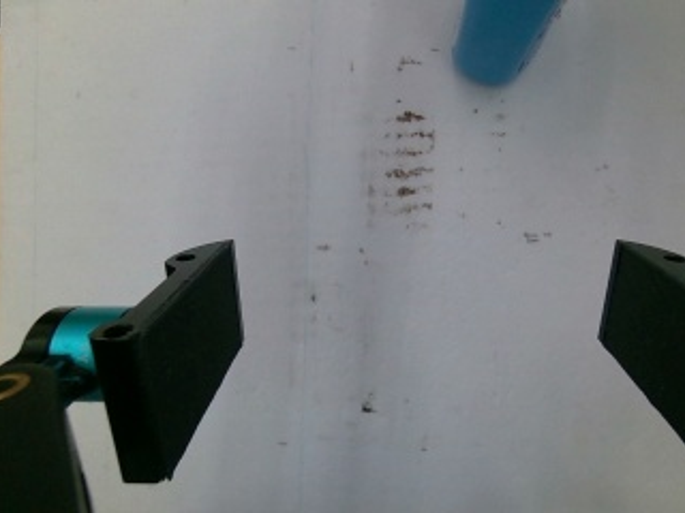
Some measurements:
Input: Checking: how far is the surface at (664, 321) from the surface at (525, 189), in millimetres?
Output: Straight line: 199mm.
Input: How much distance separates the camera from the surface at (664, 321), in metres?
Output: That's 0.081m.
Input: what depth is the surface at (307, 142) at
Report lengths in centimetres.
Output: Maybe 28.5cm.
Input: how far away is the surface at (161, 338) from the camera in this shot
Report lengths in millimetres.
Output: Depth: 75mm.
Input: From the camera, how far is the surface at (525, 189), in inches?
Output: I'd say 10.5in.
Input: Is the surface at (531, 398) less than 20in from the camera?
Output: yes
